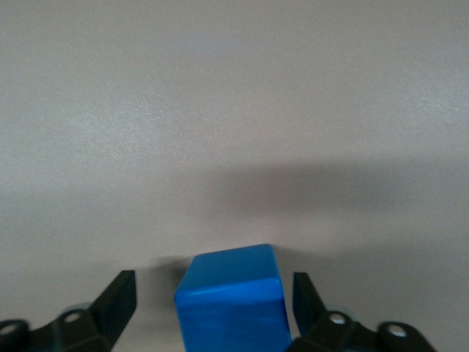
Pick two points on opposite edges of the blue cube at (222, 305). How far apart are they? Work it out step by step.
Real span ≈ 4.8 cm
Edge pixels: (178, 313), (284, 296)
Span in the image = √((284 - 178)² + (313 - 296)²) = 107 px
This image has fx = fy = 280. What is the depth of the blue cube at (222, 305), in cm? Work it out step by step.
Depth = focal length × real span / span in the image = 280 × 4.8 / 107 = 12.6 cm
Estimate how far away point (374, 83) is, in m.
0.163
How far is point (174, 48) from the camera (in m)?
0.165
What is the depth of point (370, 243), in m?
0.170
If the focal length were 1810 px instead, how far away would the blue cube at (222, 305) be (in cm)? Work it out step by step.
Depth = focal length × real span / span in the image = 1810 × 4.8 / 107 = 81.2 cm
